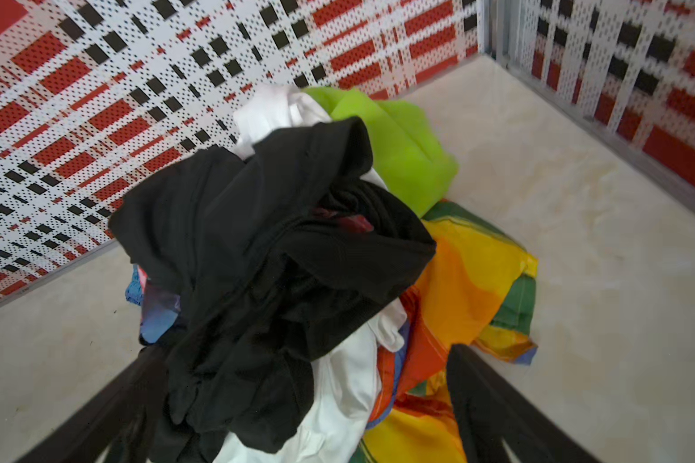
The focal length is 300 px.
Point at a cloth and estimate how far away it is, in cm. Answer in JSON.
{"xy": [279, 281], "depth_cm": 17.6}
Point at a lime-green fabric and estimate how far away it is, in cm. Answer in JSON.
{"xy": [416, 168], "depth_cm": 26.5}
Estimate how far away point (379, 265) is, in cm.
15.7
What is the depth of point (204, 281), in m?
0.18
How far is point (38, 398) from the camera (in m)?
0.42
